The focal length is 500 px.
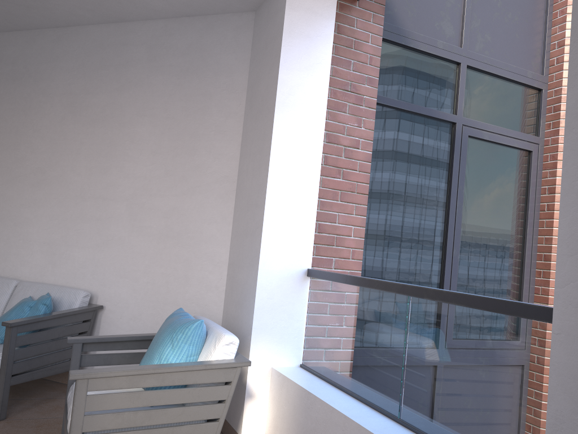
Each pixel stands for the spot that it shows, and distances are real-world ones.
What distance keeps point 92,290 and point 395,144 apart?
259 centimetres

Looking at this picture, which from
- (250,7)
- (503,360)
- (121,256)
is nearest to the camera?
(503,360)

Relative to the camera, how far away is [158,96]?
12.6ft

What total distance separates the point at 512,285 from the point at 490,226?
0.56 meters

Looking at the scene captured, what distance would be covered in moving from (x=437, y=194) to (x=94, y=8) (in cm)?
302

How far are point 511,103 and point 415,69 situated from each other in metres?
1.04

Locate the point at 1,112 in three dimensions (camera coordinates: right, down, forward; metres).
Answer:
(-2.54, -0.93, 4.42)

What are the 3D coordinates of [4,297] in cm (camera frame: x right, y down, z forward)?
(-220, 62, 387)

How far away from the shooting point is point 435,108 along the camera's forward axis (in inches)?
156

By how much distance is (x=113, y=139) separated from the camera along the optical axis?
3.96 metres

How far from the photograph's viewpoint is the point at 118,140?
3.94 metres

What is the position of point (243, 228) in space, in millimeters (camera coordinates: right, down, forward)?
(-300, 76, 3300)

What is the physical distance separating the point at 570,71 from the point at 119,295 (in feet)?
11.1

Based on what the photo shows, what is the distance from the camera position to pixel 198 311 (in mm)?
3548

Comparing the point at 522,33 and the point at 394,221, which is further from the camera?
the point at 522,33

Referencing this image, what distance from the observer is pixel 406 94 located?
384 cm

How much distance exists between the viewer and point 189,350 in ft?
8.08

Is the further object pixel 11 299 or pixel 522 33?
pixel 522 33

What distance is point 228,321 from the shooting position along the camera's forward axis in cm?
335

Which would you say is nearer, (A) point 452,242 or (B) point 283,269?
(B) point 283,269

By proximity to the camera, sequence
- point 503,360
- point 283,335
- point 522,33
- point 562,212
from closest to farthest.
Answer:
point 562,212 < point 503,360 < point 283,335 < point 522,33

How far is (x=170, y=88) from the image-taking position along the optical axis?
3824mm

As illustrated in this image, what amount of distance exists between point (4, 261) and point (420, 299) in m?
3.63
